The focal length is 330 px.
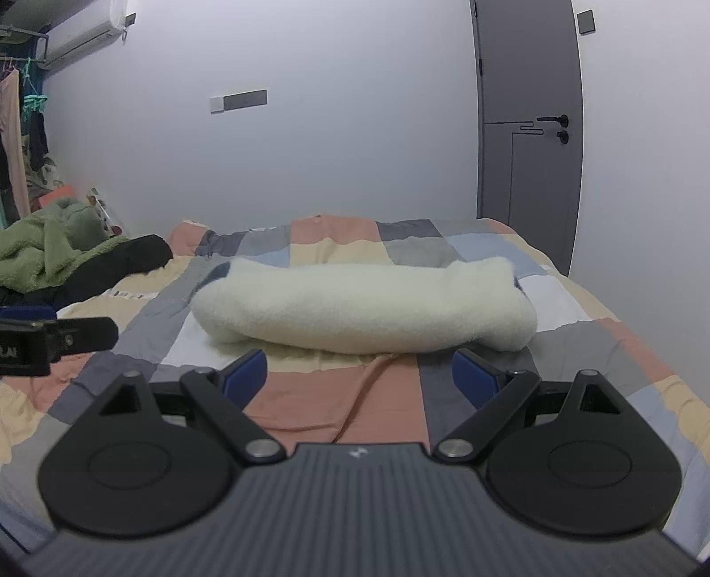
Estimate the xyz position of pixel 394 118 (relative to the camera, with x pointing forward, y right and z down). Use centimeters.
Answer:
(165.0, 17.7, -83.1)

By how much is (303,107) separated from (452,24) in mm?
983

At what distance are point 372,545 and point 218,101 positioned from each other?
1.965 meters

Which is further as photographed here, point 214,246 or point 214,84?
point 214,84

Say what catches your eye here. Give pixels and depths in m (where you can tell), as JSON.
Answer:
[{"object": "green fleece", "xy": [49, 249]}, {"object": "patchwork bed cover", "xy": [577, 351], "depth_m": 0.355}, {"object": "cream fleece garment", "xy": [364, 306], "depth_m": 0.340}]

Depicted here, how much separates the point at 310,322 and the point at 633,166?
0.985m

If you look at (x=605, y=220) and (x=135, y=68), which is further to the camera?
(x=135, y=68)

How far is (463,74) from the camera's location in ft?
5.095

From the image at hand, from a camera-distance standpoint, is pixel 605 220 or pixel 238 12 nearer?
pixel 605 220

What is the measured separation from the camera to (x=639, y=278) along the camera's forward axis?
0.715 metres

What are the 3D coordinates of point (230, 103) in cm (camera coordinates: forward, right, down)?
(155.2, -72.0, -93.0)

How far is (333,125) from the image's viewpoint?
1651 millimetres

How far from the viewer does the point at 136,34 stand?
1.269 meters

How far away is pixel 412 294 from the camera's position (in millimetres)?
346

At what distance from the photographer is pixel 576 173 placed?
3.124 feet

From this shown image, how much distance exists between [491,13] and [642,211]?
1.287 meters

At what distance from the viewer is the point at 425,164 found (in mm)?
1753

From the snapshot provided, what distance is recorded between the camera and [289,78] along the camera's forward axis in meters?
1.532
